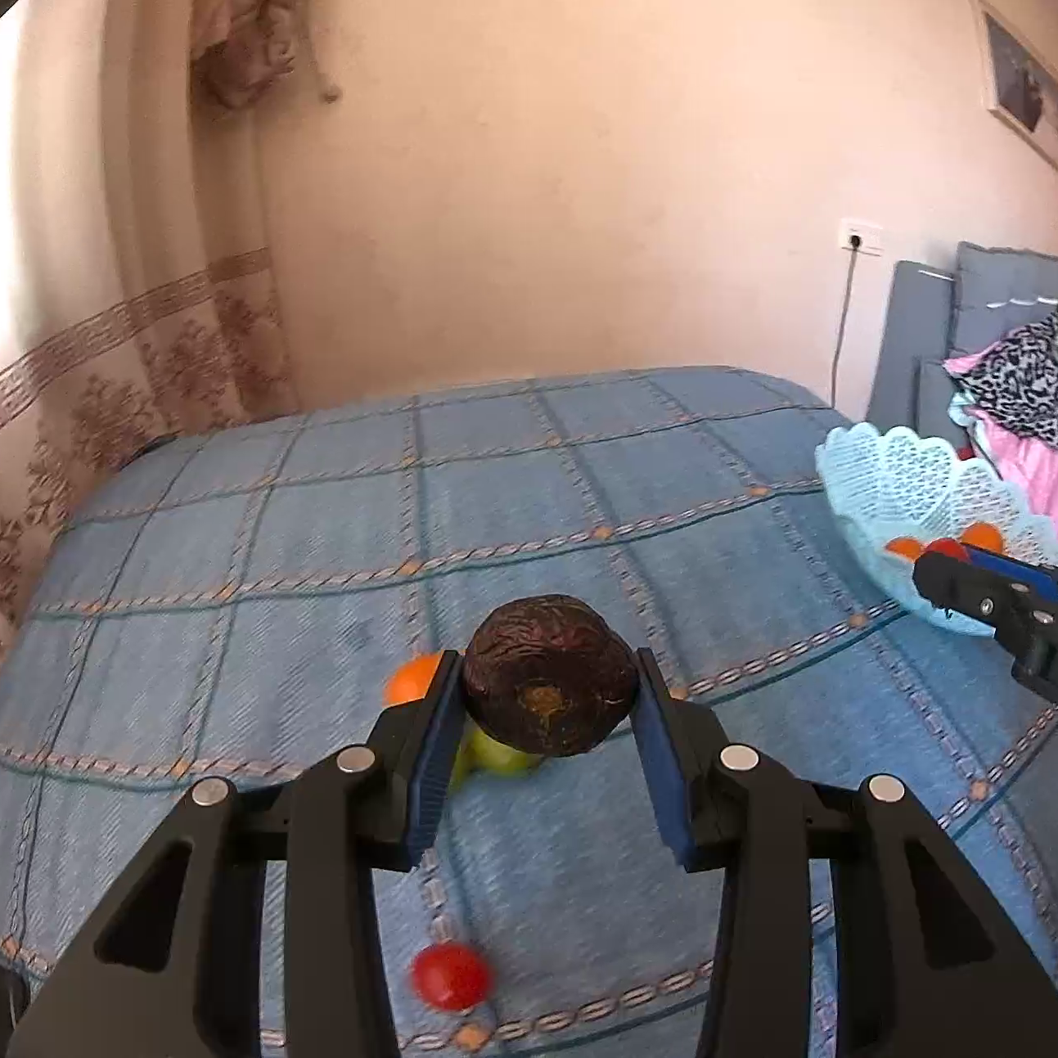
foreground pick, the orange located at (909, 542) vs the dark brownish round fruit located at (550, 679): The dark brownish round fruit.
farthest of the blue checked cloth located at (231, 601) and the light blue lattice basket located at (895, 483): The light blue lattice basket.
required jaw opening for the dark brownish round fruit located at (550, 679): 3.8 cm.
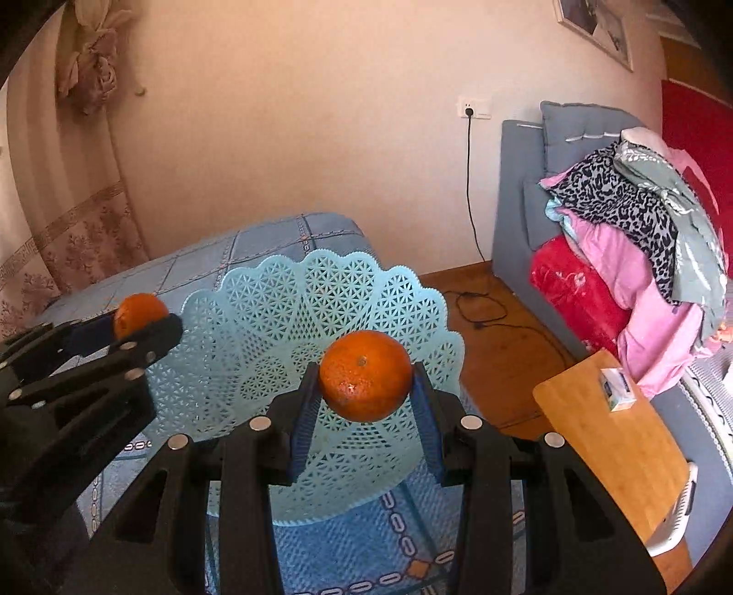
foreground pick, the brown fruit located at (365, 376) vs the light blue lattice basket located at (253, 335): The brown fruit.
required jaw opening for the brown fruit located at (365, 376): 3.7 cm.
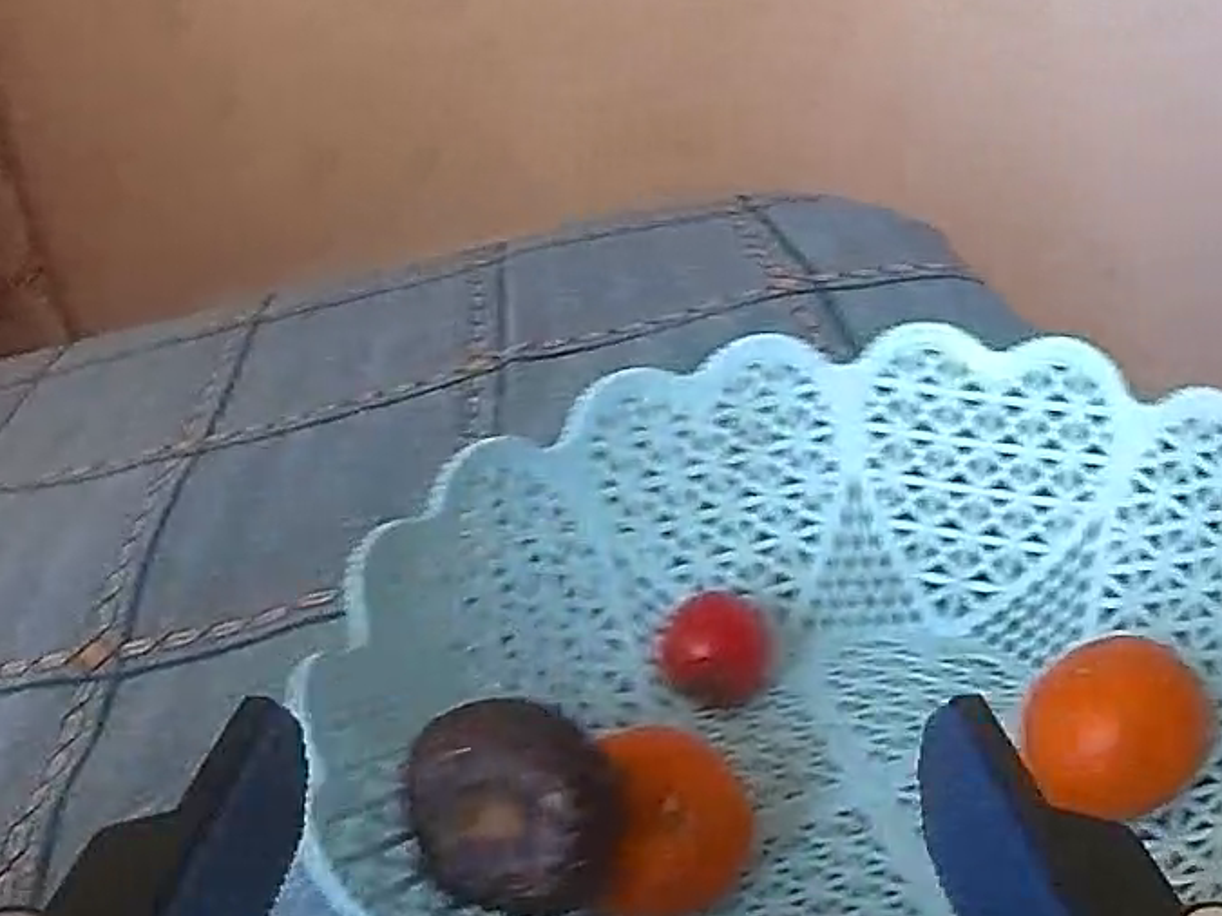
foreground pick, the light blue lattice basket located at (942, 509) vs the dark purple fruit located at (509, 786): The dark purple fruit.
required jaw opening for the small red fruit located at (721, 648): 2.7 cm.
